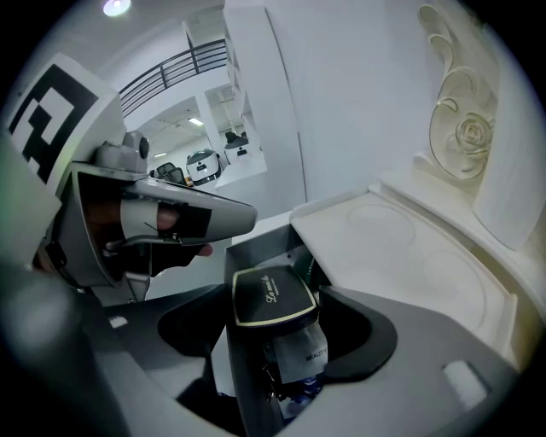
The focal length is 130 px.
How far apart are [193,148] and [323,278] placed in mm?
4202

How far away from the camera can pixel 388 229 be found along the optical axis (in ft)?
0.357

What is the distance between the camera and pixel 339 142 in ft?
1.375

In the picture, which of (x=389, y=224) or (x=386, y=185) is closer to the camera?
(x=389, y=224)

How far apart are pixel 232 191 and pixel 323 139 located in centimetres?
62.4

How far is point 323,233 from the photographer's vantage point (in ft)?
0.430

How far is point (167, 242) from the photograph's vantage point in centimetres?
6.3

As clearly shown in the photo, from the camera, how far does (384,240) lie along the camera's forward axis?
0.101 m

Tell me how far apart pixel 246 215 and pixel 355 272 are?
3.92 inches

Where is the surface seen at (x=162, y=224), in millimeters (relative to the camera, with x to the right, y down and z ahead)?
(-60, 2, 58)

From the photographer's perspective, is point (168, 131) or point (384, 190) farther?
point (168, 131)

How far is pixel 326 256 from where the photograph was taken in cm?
10.9

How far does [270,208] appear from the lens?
96.2 centimetres

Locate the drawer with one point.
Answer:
(241, 384)

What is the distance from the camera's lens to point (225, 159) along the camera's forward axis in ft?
7.830

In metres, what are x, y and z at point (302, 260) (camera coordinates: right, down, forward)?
(0.040, 0.053, 0.169)

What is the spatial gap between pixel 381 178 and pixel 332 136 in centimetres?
39.2

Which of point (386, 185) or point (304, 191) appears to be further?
point (304, 191)

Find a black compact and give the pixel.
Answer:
(271, 296)

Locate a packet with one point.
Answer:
(300, 353)
